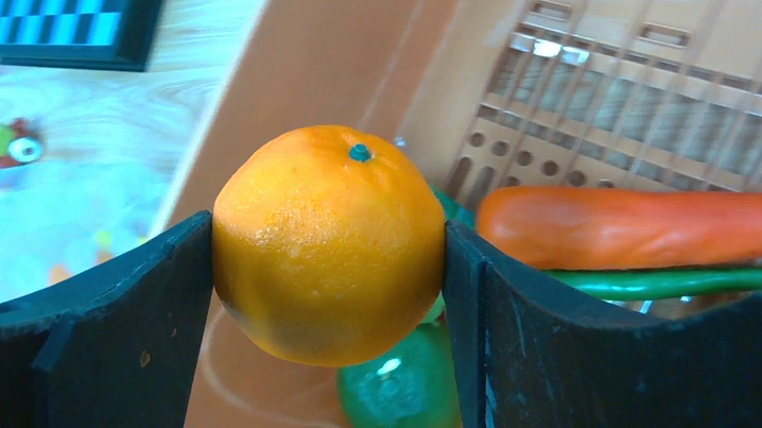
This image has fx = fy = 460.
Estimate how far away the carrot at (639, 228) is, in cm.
22.4
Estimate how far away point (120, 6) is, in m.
0.463
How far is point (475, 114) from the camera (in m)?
0.296
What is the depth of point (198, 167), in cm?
19.8
